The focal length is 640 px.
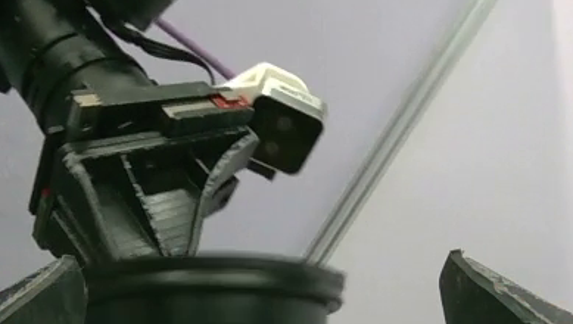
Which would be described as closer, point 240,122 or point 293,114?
point 240,122

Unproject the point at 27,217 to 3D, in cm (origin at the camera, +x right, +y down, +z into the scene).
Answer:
(-33.4, 7.1, 80.5)

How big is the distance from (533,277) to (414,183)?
0.834 ft

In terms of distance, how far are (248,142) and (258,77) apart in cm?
4.6

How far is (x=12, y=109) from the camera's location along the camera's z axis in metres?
0.75

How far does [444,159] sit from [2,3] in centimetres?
77.8

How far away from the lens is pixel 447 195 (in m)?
0.96

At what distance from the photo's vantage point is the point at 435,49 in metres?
1.06

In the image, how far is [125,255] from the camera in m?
0.24

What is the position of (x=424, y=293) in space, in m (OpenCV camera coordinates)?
(0.201, 0.192, 0.920)

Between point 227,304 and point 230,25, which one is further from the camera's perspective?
point 230,25

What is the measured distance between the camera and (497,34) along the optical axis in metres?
1.03

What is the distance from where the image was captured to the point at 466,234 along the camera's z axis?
91.5cm

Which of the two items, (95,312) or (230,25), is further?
(230,25)

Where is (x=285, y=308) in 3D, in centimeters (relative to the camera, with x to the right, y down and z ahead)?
(0.0, 4.0, 17.3)

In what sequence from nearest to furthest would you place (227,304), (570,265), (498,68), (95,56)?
(227,304)
(95,56)
(570,265)
(498,68)

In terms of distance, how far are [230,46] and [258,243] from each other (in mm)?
326

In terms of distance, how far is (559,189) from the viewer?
33.38 inches

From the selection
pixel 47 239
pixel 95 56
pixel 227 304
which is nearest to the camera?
pixel 227 304

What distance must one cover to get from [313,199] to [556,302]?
40.4cm

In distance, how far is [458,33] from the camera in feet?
3.44

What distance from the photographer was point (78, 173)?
243 mm

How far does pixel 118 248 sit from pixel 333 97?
77.4cm
